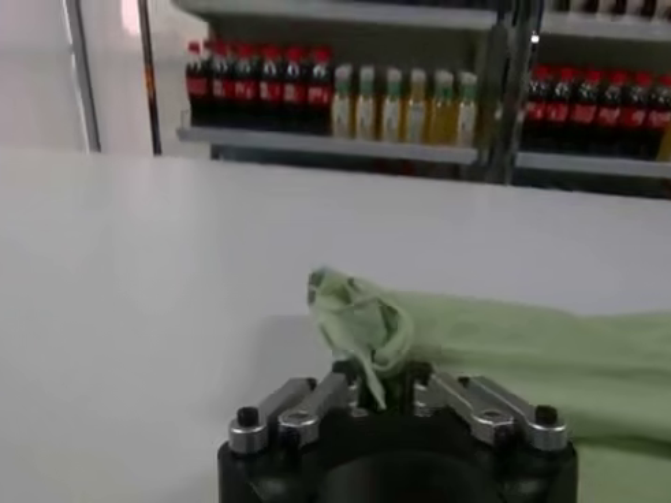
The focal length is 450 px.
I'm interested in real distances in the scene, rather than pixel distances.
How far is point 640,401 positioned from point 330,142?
1.170 meters

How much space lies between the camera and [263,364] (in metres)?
0.261

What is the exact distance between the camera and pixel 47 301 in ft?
1.026

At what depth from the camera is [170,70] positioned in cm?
177.0

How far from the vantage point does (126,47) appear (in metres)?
1.874

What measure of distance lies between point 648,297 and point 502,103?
0.922 metres

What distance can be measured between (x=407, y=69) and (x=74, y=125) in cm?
145.7

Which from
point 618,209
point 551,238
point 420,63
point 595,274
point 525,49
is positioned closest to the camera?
point 595,274

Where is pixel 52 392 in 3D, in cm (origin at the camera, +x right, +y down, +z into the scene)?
(-14.5, 7.2, 23.4)

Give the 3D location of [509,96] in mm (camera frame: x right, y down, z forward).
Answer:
(448, -399, 1146)

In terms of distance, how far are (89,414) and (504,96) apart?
3.875ft

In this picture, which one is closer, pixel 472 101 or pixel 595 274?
pixel 595 274

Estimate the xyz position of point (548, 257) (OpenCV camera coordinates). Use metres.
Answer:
(0.201, 0.006, 0.414)

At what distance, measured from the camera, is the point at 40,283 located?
1.101 feet

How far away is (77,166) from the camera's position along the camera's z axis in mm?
623

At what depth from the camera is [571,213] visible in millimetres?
539

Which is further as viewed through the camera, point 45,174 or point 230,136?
point 230,136

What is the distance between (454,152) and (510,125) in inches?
6.86

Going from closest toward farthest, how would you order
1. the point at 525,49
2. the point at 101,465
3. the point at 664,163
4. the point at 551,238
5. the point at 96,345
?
the point at 101,465 < the point at 96,345 < the point at 551,238 < the point at 525,49 < the point at 664,163

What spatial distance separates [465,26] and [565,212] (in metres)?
0.850

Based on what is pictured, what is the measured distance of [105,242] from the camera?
405 millimetres

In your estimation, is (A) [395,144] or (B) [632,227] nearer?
(B) [632,227]

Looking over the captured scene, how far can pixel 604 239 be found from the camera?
0.467m
